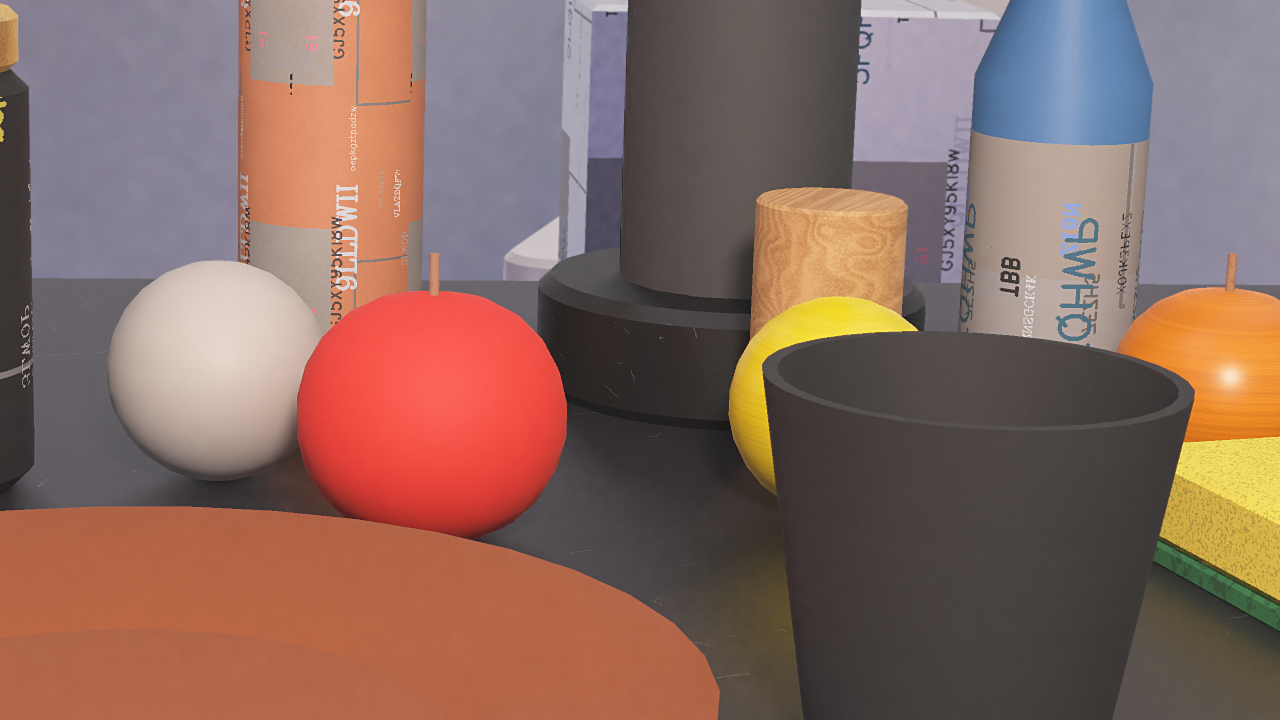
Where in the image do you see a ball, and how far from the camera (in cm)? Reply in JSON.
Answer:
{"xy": [212, 369], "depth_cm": 67.6}

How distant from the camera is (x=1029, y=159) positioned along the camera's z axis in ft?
2.427

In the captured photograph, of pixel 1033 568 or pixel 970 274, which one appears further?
pixel 970 274

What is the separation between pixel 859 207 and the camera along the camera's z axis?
0.720 metres

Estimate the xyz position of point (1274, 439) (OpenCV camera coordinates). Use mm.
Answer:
(161, 20, 680)

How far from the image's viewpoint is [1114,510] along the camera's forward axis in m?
0.488

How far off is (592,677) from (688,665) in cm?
2.0

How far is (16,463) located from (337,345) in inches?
3.94

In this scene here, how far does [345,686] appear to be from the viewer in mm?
545

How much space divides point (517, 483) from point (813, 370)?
0.123 m

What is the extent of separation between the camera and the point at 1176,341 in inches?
27.83

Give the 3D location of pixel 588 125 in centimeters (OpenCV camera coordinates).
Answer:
(-3.4, -15.4, 175.4)

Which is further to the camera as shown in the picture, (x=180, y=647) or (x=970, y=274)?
(x=970, y=274)

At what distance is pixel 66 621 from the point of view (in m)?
0.575

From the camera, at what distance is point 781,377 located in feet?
1.668

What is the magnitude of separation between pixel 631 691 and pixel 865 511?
0.210 ft

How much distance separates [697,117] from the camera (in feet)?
2.569

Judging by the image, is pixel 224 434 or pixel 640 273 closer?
pixel 224 434
